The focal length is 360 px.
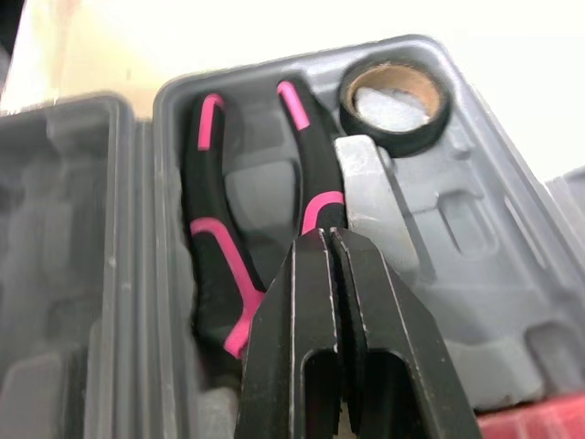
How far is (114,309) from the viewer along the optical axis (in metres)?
0.10

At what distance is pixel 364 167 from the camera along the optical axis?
12.0 cm

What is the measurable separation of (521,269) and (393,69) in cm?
8.3

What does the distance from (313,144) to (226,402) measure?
0.08 metres

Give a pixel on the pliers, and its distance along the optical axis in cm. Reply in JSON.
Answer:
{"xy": [214, 264], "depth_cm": 10.6}

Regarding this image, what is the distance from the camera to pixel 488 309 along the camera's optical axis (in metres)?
0.10

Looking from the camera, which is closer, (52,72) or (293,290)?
(293,290)

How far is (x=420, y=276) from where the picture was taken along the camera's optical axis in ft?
0.35

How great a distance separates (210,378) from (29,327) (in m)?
0.06

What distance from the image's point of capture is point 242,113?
0.14 metres

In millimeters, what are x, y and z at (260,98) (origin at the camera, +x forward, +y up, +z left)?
(142, 47, 13)

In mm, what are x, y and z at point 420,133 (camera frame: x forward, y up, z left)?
(124, 29, -44)

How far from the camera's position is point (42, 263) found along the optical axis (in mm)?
116

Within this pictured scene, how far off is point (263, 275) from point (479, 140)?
8.6cm

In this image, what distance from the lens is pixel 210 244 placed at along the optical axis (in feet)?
0.36

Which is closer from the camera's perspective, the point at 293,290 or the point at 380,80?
the point at 293,290

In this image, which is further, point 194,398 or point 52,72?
point 52,72

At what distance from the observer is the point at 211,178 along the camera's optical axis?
12.3cm

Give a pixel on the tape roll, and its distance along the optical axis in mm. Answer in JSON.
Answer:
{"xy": [395, 101], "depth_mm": 135}
